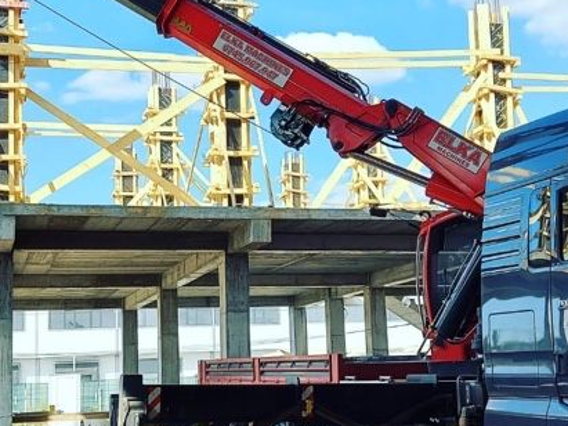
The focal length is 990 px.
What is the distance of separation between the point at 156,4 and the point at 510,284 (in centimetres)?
707

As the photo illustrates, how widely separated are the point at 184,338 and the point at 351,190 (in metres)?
36.6

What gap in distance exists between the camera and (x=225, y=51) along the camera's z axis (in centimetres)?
1237

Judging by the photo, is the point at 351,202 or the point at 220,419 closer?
the point at 220,419

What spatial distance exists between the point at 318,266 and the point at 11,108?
9924mm

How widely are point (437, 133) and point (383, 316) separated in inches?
630

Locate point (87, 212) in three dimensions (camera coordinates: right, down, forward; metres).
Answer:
(-3.41, -0.01, 17.24)

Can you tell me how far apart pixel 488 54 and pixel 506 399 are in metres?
15.9

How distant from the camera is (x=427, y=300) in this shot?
34.9ft

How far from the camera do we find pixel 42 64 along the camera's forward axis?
19.3m

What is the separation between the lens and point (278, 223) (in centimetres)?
1880

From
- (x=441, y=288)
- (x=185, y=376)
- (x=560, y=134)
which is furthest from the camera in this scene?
(x=185, y=376)

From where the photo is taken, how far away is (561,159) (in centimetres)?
679

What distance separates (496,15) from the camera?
22.5 m

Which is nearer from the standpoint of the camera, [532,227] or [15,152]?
[532,227]

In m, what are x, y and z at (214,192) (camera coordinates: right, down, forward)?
(-1.36, -0.39, 19.50)

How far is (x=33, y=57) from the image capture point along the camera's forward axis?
19.4 meters

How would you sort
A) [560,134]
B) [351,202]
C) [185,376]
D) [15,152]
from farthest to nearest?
[185,376] → [351,202] → [15,152] → [560,134]

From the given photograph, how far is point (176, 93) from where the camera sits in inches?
1280

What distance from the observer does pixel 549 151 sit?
6955mm

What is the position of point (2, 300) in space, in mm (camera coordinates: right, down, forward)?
(-5364, 1673, 18801)

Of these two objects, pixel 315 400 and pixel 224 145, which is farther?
pixel 224 145

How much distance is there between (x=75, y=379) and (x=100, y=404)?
7.49m
